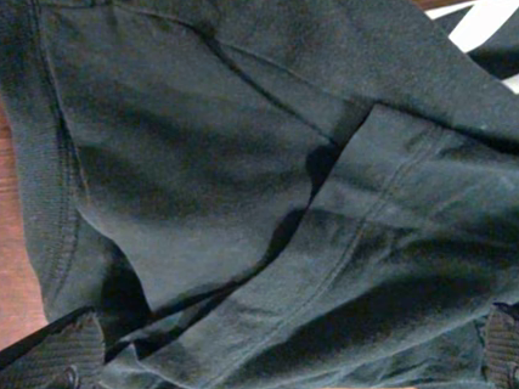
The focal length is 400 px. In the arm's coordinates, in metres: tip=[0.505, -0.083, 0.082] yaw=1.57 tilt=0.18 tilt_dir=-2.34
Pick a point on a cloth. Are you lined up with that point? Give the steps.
Cloth: at (302, 187)
Where the gripper would land: (311, 239)
Error right in the picture ≈ -0.005 m
Error up in the picture ≈ 0.016 m
Picture right, in the arm's axes = (cos(yaw), sin(yaw)) = (cos(1.57), sin(1.57)) = (0.001, 1.000)
Picture up, in the arm's axes = (-sin(yaw), cos(yaw)) = (-1.000, 0.001)
Move = error right × picture right + error up × picture up = -0.005 × (0.001, 1.000) + 0.016 × (-1.000, 0.001) = (-0.016, -0.005) m
Target = tip + move = (0.505, -0.083) + (-0.016, -0.005) = (0.489, -0.088) m
Distance to move = √((-0.016)² + (-0.005)²) = 0.017 m
Lined up (within 0.02 m)? 0.017 < 0.02, so yes
